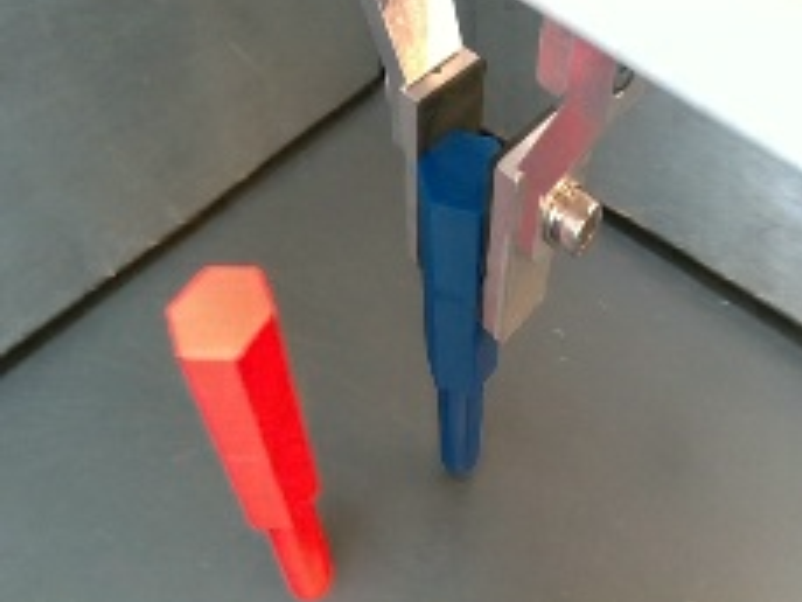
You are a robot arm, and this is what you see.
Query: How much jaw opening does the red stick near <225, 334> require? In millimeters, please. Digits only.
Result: 20
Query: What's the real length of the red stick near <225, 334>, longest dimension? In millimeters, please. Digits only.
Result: 91
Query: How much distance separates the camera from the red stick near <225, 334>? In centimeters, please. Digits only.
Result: 11.1
